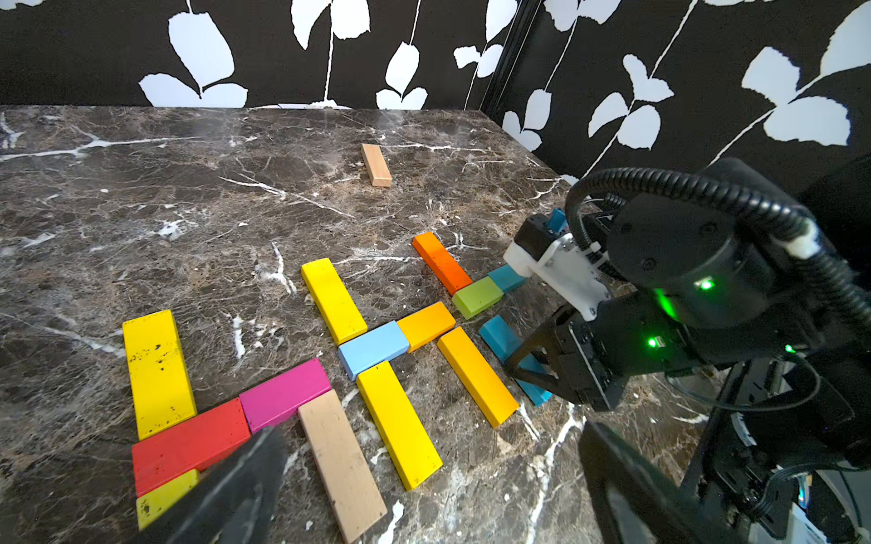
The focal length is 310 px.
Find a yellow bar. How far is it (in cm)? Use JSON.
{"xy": [164, 405], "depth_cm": 20.8}
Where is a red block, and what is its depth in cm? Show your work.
Pixel: (204, 439)
Edges: (177, 424), (198, 470)
Size in the image = sqrt((198 - 177)^2 + (470 - 424)^2) = 51 px
True size: about 3.2 cm
Distance = focal length * true size / size in the image = 310 * 3.2 / 51 = 19.5 cm
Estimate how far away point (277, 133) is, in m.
0.477
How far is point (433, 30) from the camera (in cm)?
64.1
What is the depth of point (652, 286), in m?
0.152
